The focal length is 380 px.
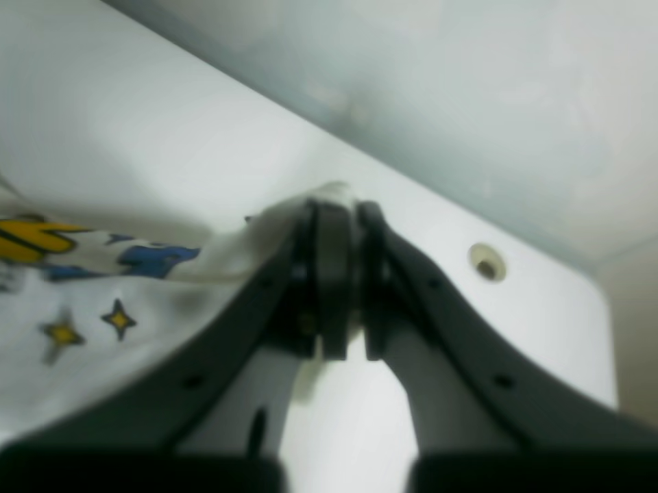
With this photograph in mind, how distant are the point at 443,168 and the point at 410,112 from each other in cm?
10.3

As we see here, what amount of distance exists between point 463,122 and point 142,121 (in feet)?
1.359

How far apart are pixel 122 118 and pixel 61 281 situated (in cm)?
21.6

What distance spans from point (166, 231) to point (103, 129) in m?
0.145

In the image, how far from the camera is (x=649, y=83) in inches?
15.73

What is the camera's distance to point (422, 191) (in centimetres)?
53.7

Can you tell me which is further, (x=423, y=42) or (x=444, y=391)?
(x=423, y=42)

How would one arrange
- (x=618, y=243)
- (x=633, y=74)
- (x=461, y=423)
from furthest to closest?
(x=618, y=243) → (x=633, y=74) → (x=461, y=423)

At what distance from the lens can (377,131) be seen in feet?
1.890

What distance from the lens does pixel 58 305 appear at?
314 mm

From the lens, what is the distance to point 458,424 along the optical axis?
6.2 centimetres

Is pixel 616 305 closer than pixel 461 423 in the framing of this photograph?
No

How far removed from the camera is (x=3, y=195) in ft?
1.210

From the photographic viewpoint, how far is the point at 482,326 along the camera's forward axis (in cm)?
6.9

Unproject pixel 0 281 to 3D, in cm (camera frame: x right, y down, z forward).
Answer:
(-25.7, 2.7, 30.9)

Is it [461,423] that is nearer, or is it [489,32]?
[461,423]

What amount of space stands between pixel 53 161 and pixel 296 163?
0.843 feet

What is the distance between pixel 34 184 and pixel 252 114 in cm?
25.2

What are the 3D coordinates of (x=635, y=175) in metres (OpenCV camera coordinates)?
(0.410, -0.095, 0.475)

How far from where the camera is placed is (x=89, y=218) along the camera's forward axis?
382 mm

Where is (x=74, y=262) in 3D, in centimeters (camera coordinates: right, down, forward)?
(-21.6, 1.4, 33.3)

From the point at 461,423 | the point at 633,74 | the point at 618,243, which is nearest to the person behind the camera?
the point at 461,423

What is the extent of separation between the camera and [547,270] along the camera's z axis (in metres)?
0.541
